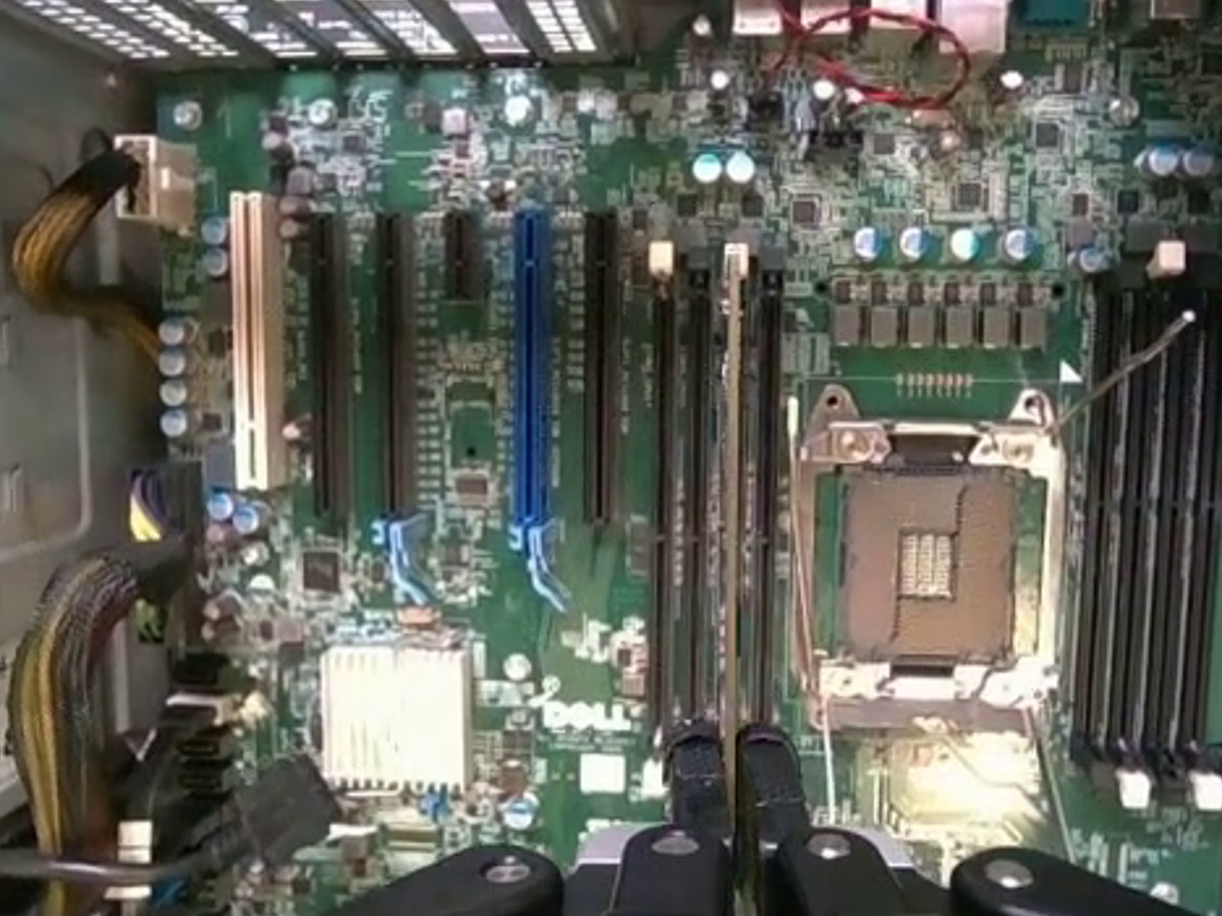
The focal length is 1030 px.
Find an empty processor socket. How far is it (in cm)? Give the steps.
Location: (925, 563)
Edge pixels: (928, 469), (928, 666)
Span in the image = 666 − 469 = 197 px
Actual span ≈ 5.8 cm
Distance = focal length × actual span ÷ span in the image = 1030 × 5.8 ÷ 197 = 30.3 cm
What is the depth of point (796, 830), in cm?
11.7
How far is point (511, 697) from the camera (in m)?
0.318
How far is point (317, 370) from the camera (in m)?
0.302
